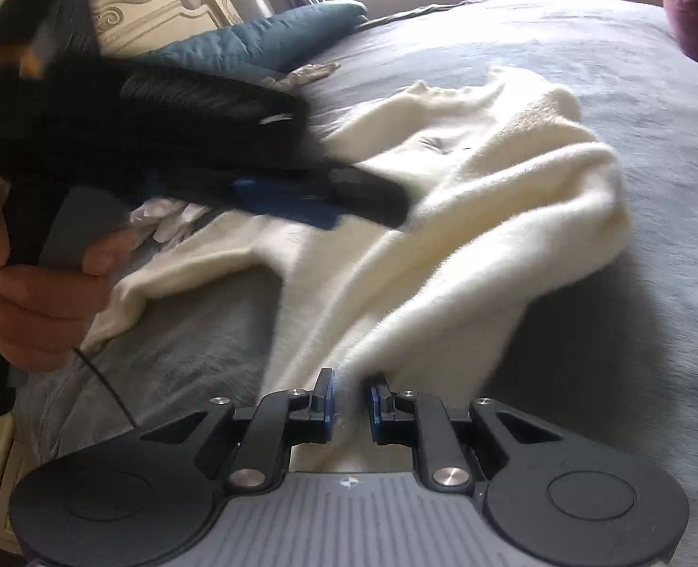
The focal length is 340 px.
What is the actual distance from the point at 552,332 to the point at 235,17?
201.5cm

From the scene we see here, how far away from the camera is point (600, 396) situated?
153 mm

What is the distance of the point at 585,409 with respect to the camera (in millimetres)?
153

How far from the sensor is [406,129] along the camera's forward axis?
1.363ft

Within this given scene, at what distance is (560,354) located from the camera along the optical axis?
0.179 m

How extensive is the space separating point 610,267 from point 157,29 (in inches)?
68.88

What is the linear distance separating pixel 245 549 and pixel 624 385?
207 mm

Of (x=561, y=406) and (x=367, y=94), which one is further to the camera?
(x=367, y=94)

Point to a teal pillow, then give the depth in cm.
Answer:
(278,39), 86.0 cm

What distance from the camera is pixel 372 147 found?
0.414 meters

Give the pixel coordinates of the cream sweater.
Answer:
(470, 235)

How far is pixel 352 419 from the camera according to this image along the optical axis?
0.121 m

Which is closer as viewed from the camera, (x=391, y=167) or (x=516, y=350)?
(x=516, y=350)

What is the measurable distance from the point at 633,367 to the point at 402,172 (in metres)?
0.272

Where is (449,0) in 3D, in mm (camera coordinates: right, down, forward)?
(534, -1538, 1363)

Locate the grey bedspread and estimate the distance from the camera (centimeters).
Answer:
[586, 58], 37.7 centimeters

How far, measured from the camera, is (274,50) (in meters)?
0.851

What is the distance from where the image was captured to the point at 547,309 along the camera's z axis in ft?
0.655

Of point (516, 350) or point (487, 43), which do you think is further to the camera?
point (487, 43)

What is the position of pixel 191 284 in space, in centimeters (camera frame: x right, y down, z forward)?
(-19.0, 0.1, 39.0)
